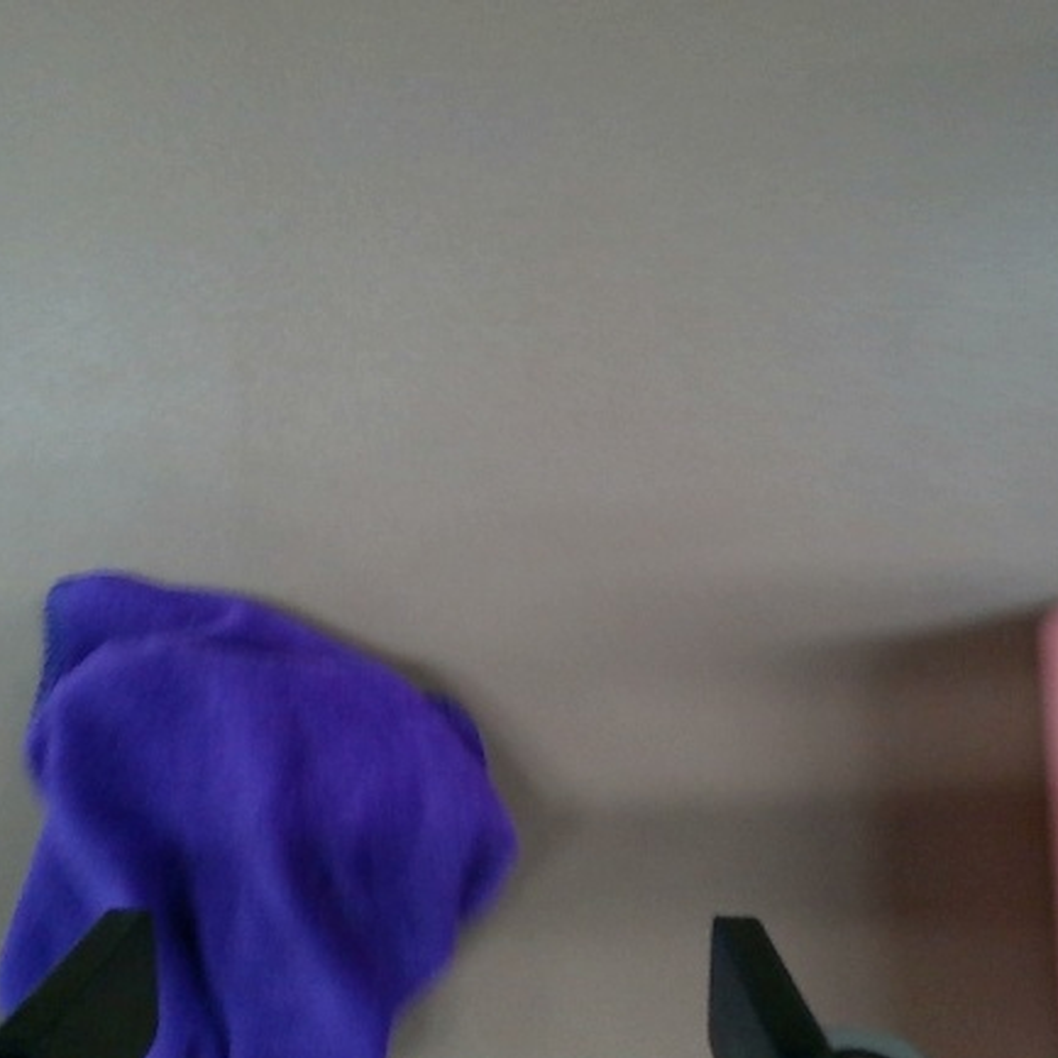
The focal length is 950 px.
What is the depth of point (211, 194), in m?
0.257
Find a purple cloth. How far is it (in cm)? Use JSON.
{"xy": [245, 783], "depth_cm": 24.3}
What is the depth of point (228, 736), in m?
0.242
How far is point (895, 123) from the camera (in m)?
0.251
